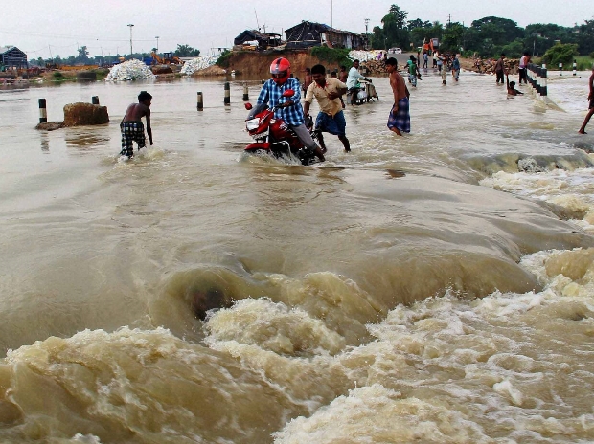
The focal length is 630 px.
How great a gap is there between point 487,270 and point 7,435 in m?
3.74

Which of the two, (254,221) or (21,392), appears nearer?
(21,392)

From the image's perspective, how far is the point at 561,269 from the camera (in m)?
5.35

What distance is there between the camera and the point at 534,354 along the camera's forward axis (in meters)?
3.93

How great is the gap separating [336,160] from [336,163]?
0.33 metres

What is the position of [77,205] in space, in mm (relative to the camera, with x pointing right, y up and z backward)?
(-2624, 200, -7477)

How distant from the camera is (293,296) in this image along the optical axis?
4648 millimetres

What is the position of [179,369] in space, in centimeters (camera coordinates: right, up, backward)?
(-68, -85, -361)

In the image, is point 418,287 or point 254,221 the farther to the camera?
point 254,221

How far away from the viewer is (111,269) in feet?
16.7

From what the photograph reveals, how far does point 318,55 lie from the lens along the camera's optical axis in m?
65.2

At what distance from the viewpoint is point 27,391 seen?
327cm

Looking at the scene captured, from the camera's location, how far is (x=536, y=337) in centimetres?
416

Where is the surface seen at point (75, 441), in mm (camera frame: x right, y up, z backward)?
(-1053, -1044, -2975)

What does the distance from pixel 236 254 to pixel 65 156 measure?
7.74m

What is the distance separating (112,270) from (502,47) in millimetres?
82717

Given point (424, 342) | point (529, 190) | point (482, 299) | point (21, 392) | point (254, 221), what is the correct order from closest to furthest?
point (21, 392), point (424, 342), point (482, 299), point (254, 221), point (529, 190)

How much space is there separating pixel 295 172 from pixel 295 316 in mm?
4995

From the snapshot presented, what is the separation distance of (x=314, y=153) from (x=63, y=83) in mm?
58758

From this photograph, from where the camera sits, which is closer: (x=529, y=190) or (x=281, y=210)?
(x=281, y=210)

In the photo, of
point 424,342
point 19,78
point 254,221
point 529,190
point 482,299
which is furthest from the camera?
point 19,78

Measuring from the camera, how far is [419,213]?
21.7ft

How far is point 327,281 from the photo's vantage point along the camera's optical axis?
15.6 feet
